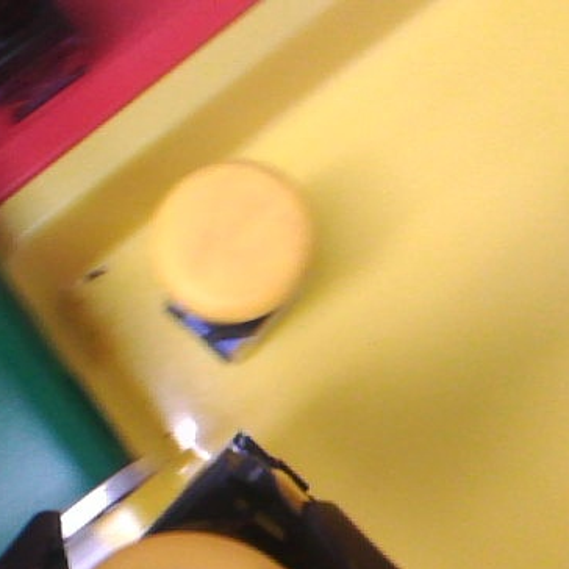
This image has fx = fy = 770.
Q1. With columns numbered from the right edge, is the column shift that would bring the yellow tray at (469, 379) to the centre positive or negative?
(1) positive
(2) negative
A1. (1)

Q2. If x were measured leftward from the right edge, which of the yellow tray at (469, 379) and the image centre would have the higher x, the centre or the object?
(1) the object
(2) the centre
A2. (2)

